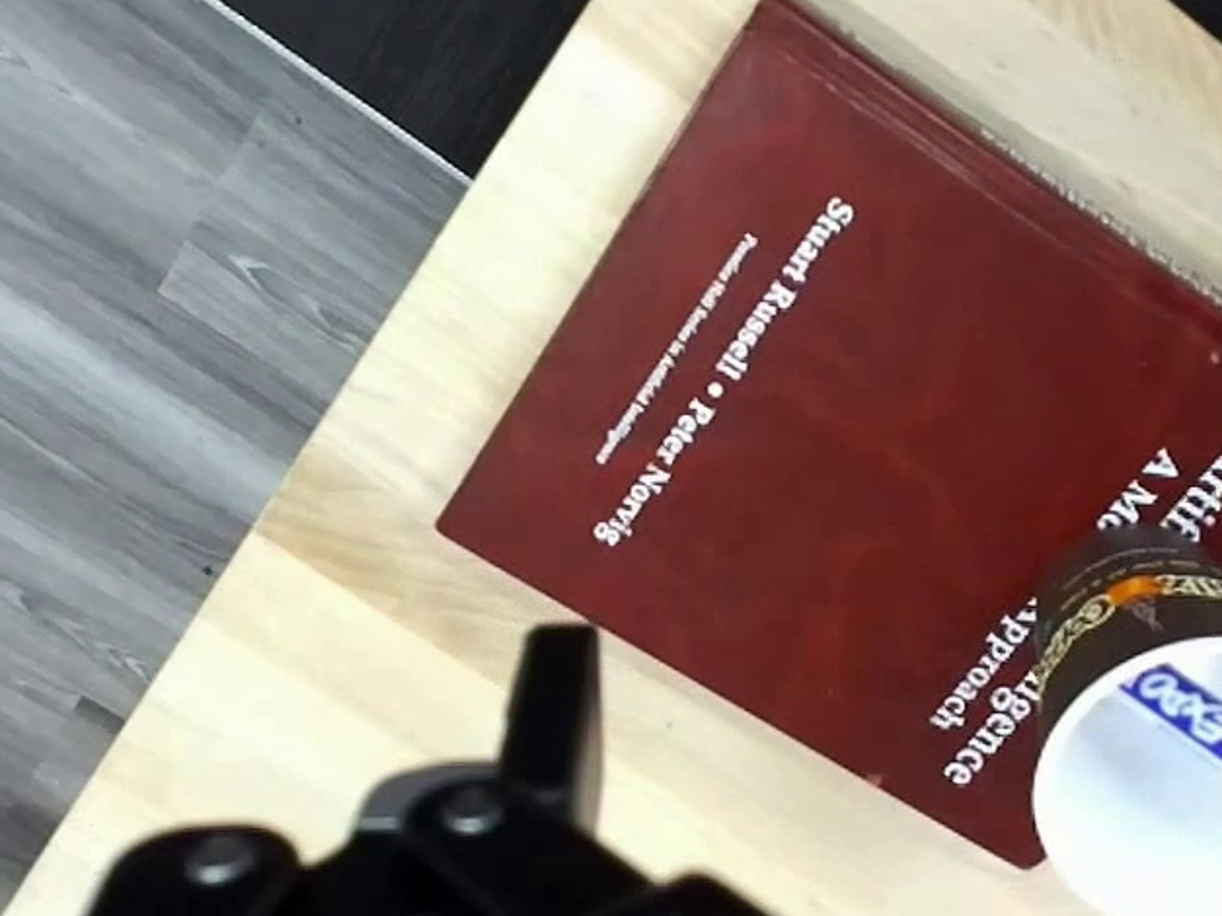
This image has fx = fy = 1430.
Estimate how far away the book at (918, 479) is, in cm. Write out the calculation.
Actual size ≈ 19.5 cm
Edges: (760, 718), (1095, 215)
Size in the image = √((1095 − 760)² + (718 − 215)²) = 604 px
Distance from the camera = focal length × actual size / size in the image = 1430 × 19.5 / 604 = 46.2 cm
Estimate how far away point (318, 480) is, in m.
0.501
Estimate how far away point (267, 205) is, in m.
1.353
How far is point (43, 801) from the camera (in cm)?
164.2
